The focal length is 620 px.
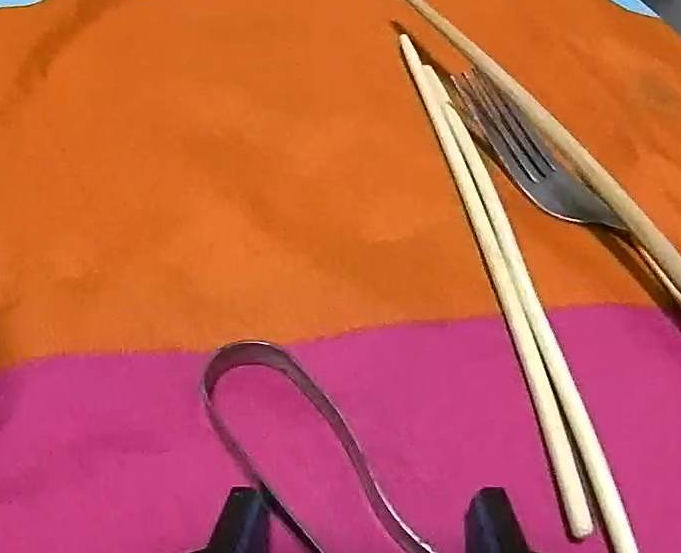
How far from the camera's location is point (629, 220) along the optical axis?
16.1cm

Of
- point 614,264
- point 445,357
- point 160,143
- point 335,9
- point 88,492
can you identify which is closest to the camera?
point 88,492

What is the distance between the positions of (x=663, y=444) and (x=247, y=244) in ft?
0.39

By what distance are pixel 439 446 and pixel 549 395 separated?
0.03 m

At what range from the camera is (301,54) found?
0.22 meters

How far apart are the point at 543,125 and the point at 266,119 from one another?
88 mm

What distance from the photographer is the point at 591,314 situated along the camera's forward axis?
0.15 meters

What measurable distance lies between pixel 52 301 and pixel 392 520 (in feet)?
0.33

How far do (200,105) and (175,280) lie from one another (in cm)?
7.3

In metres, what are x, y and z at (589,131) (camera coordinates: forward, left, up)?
(0.206, -0.089, 0.055)

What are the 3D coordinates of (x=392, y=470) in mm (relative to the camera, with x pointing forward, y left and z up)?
(124, -11, -41)

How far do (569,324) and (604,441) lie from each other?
0.109 ft

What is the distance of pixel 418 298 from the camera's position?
0.15 metres

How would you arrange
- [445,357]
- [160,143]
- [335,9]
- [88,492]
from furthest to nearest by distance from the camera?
1. [335,9]
2. [160,143]
3. [445,357]
4. [88,492]

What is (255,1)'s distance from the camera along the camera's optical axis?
24.6cm

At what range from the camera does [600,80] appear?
22.8cm

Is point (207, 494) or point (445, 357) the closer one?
point (207, 494)

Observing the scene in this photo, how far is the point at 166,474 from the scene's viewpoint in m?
0.12

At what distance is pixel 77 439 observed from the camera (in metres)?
0.12

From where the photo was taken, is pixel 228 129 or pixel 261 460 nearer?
pixel 261 460

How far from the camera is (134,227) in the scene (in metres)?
0.16

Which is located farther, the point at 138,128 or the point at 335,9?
the point at 335,9

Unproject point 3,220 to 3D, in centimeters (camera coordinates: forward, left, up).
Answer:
(16.4, 10.1, 1.9)
